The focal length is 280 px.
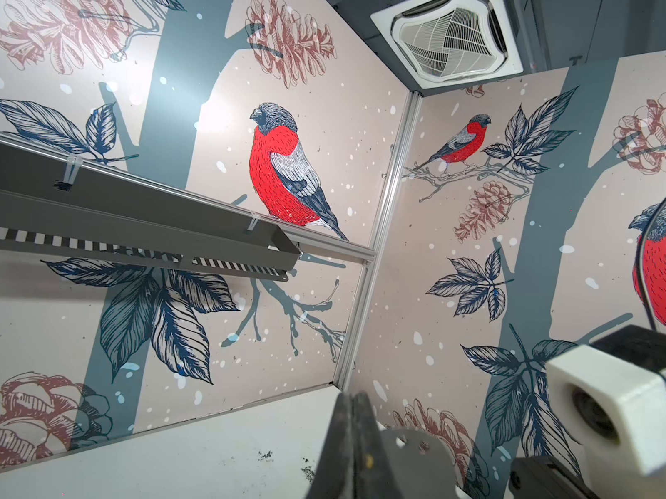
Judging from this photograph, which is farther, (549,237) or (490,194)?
(490,194)

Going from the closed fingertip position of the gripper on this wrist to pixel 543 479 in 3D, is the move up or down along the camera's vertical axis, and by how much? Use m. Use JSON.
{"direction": "down", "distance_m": 0.063}

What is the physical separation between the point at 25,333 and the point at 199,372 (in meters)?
0.289

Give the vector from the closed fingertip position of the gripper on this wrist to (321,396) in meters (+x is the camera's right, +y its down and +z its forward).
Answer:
(-0.034, 0.347, 0.726)

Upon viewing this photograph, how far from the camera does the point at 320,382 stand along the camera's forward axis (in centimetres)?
92.1

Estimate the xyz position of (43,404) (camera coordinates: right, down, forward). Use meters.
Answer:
(-0.457, 0.230, 0.480)

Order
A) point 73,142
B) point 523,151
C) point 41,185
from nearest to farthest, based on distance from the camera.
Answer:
point 41,185 → point 73,142 → point 523,151

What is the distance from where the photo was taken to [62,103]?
1.409 feet

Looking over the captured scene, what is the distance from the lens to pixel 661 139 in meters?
0.491

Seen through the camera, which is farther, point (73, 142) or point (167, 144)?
point (167, 144)

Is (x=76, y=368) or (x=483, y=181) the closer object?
(x=76, y=368)

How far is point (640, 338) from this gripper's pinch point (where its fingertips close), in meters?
0.120

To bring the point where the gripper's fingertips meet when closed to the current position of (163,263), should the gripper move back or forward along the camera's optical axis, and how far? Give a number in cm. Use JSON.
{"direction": "forward", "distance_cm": 32.6}

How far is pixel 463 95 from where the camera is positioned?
31.19 inches

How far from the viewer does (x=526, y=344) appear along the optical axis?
0.607 meters

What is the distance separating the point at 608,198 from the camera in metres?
0.536

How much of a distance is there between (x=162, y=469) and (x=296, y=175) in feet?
1.954

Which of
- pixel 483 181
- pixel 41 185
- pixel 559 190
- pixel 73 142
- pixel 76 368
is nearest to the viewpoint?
pixel 41 185

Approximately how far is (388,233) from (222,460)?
0.688 m

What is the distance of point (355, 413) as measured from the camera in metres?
0.082

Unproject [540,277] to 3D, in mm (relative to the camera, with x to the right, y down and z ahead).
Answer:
(468, 58, 603)

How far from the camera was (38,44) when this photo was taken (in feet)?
1.322

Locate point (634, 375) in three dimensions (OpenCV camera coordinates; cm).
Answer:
(10.6, 4.1, 9.2)

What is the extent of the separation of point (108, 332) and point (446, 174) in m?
0.850

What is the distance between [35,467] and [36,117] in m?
0.472

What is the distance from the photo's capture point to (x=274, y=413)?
2.302 feet

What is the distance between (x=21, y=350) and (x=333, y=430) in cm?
60.5
